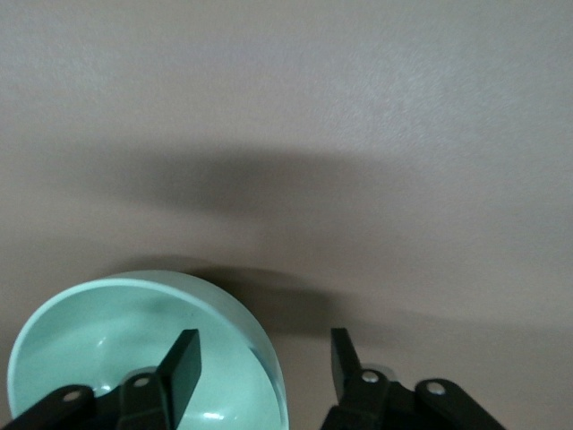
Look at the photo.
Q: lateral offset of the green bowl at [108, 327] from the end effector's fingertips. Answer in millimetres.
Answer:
93 mm left.
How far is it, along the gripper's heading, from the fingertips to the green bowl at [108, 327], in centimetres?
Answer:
3 cm.
